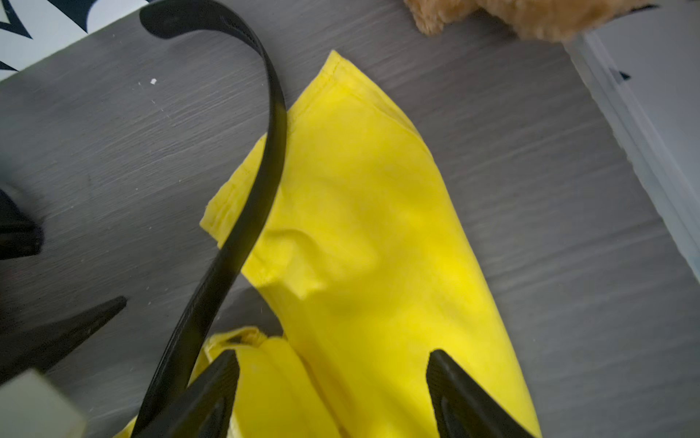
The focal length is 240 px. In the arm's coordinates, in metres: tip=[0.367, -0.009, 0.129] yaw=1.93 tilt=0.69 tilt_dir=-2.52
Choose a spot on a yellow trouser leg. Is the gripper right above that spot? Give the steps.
Yellow trouser leg: pixel (360, 181)
Where the gripper would land: (369, 314)
Error right in the image ≈ -0.004 m
Error up in the image ≈ 0.105 m
Image right, in the arm's axes = (cos(yaw), sin(yaw)) = (cos(1.93), sin(1.93)) = (-0.352, 0.936)
Image up, in the arm's axes = (-sin(yaw), cos(yaw)) = (-0.936, -0.352)
Move = error right * image right + error up * image up = -0.004 * (-0.352, 0.936) + 0.105 * (-0.936, -0.352) = (-0.097, -0.041) m
Goal = tip + move = (0.367, -0.009) + (-0.097, -0.041) = (0.270, -0.050) m
Length of the move = sqrt((-0.097)^2 + (-0.041)^2) = 0.105 m
Lined up (within 0.02 m)? 0.105 >= 0.02, so no
